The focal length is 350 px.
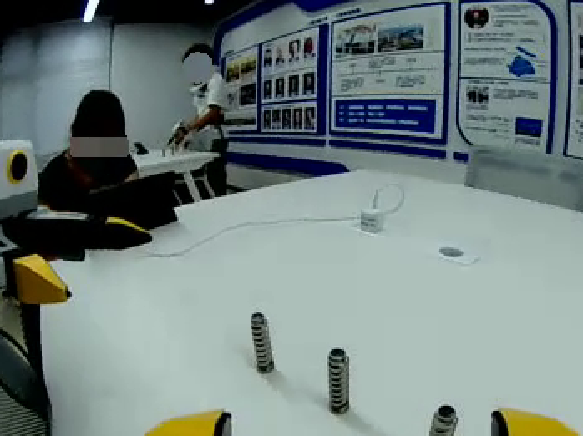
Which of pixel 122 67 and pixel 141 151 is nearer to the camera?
pixel 141 151

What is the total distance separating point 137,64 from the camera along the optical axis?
4.19 meters

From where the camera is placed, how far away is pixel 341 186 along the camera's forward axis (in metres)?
1.09

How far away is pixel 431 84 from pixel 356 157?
95.5 cm

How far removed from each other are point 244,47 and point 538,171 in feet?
12.90

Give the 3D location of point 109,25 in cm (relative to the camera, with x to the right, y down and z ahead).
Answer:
(-259.1, -258.6, 378.2)

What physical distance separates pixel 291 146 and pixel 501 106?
2.22 meters

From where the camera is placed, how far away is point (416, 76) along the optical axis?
2.31 metres

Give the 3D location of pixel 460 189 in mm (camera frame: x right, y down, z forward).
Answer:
(528, -98, 1020)

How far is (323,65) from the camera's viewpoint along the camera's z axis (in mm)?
3044

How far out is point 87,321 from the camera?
0.39 m

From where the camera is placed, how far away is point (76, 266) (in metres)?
0.58

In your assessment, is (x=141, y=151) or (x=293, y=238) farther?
(x=141, y=151)

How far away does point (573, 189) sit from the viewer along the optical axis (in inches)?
33.91

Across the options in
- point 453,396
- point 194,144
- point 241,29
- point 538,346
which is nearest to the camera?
point 453,396

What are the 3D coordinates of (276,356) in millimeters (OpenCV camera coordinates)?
(-18, 133, 322)

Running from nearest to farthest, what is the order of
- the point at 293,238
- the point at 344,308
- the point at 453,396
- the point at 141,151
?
the point at 453,396 → the point at 344,308 → the point at 293,238 → the point at 141,151

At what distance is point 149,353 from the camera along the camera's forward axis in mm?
334

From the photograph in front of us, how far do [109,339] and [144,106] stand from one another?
186.87 inches

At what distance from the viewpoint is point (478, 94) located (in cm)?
196.7

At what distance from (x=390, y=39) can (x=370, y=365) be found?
2.70 m

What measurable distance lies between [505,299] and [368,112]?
2595 millimetres

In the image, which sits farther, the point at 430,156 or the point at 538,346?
the point at 430,156
